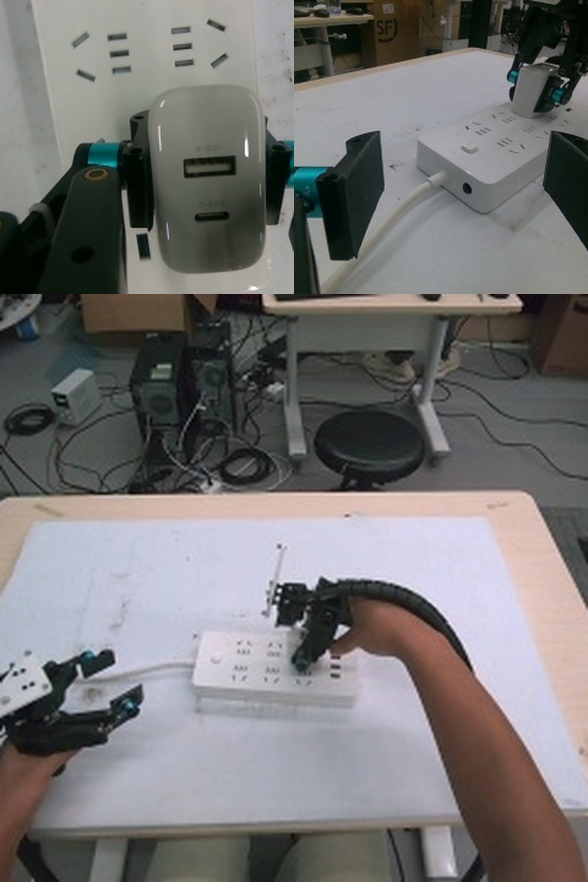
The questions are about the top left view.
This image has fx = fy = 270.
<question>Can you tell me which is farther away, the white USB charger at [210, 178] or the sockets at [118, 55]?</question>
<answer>The sockets</answer>
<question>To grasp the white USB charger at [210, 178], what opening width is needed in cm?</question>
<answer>~3.3 centimetres</answer>
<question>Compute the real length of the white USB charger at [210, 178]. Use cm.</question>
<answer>~5.7 centimetres</answer>
